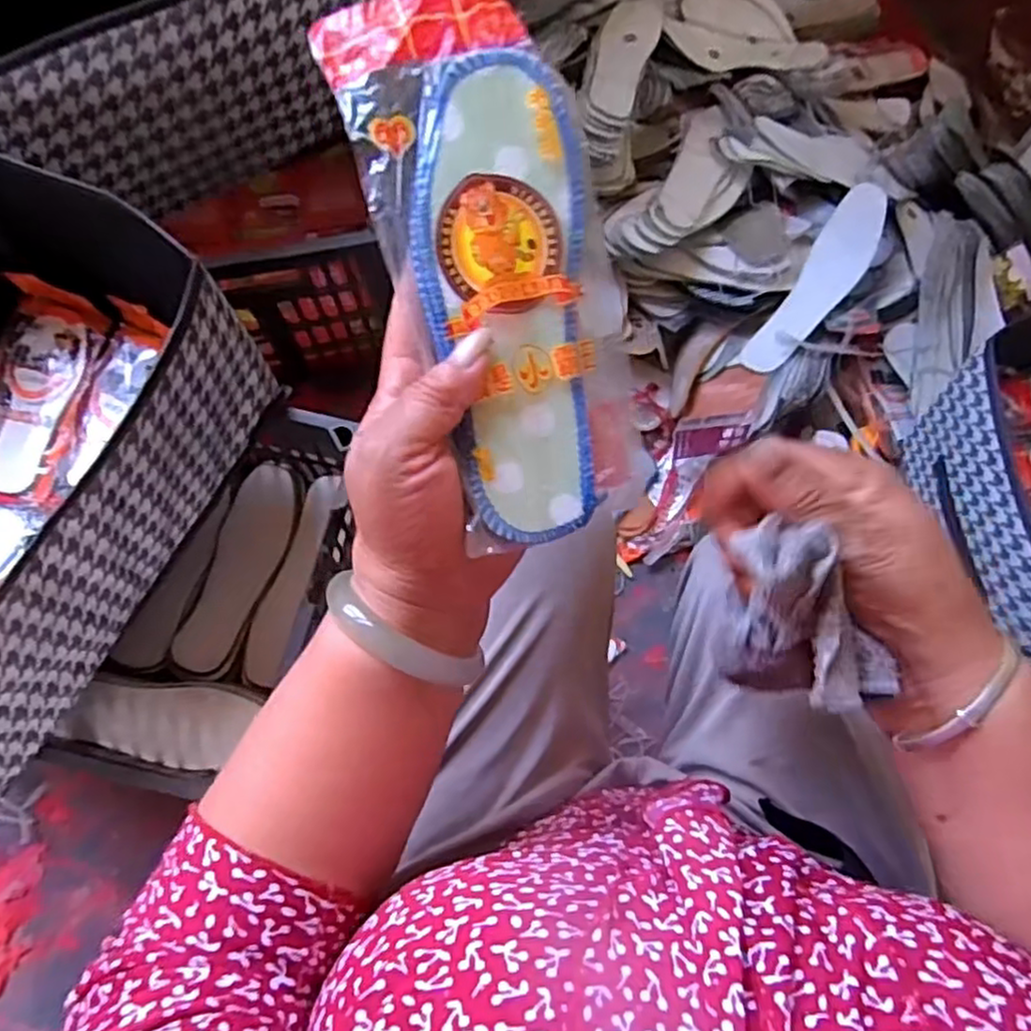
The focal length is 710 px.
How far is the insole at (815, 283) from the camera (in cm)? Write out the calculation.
Edges: (884, 190), (762, 374)
True size ≈ 25.5 cm
Size in the image = √((884 − 762)² + (374 − 190)²) = 221 px
Distance = focal length × true size ÷ size in the image = 710 × 25.5 ÷ 221 = 81.9 cm
